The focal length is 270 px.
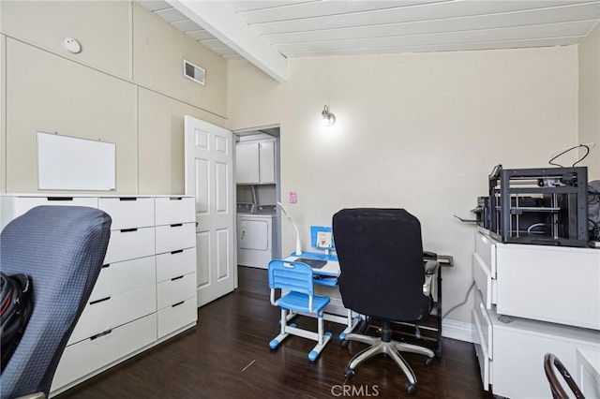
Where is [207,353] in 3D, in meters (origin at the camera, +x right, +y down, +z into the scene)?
(-0.74, 1.23, 2.19)

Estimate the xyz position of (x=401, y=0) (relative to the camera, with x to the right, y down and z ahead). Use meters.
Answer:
(0.69, -1.34, 1.85)

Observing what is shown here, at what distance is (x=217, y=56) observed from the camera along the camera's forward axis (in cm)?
346

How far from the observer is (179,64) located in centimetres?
296

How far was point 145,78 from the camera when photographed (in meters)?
2.62

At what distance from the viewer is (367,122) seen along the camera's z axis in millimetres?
2697

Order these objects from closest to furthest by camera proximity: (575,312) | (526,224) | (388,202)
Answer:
(575,312)
(526,224)
(388,202)

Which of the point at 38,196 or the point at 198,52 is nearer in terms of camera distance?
the point at 38,196

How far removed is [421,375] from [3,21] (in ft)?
11.8

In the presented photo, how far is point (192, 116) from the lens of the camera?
3.14 metres

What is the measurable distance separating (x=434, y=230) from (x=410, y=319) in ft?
3.31

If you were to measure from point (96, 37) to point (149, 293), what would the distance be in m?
2.12

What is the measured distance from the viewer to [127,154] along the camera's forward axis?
2488 mm

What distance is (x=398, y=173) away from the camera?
8.46 feet

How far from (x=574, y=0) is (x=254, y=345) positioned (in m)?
3.26

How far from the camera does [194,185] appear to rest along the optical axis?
2.99m

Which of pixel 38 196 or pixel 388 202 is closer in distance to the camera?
pixel 38 196

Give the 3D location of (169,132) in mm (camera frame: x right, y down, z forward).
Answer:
(-1377, -706, 2885)

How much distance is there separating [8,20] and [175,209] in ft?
5.32

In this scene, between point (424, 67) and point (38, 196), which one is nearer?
point (38, 196)

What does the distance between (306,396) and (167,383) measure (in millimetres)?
935

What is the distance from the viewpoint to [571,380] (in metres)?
0.70

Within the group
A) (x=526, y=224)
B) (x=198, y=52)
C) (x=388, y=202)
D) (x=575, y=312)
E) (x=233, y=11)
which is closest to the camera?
(x=575, y=312)
